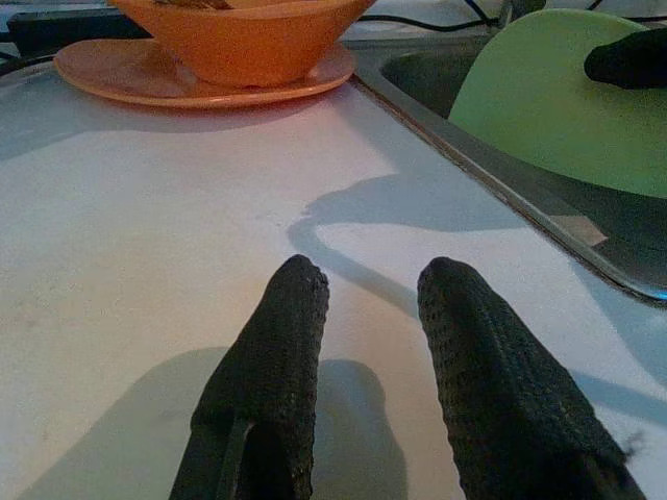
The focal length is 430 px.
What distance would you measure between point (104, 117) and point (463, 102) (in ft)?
0.835

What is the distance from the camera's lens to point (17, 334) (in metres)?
0.124

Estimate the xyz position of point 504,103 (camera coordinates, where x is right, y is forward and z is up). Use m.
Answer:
(0.121, 0.293, 0.106)

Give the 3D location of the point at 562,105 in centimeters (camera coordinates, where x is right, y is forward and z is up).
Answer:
(14.2, 25.8, 9.2)

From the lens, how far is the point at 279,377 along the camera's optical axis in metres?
0.063

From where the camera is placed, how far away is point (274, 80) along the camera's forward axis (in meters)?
0.296

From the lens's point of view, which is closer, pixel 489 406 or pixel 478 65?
pixel 489 406

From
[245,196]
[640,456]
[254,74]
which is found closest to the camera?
[640,456]

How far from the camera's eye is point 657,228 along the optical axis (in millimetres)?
179

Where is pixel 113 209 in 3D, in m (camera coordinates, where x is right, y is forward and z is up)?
(-0.096, 0.183, 0.019)

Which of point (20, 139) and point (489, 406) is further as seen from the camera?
point (20, 139)

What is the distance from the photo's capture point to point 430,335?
91 mm

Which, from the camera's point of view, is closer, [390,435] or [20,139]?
[390,435]

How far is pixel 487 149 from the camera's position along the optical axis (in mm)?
222

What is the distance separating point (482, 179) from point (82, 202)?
18.5cm

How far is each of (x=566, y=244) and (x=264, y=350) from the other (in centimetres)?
13.7

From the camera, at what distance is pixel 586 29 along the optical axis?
0.800ft

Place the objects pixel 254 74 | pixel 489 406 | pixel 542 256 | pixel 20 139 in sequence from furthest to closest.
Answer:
pixel 254 74 > pixel 20 139 > pixel 542 256 > pixel 489 406

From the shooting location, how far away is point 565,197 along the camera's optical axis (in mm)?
201

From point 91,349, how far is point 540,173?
20.9cm

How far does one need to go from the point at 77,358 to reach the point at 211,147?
5.75 inches

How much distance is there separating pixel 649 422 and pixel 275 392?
106 millimetres

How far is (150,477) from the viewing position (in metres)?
0.093
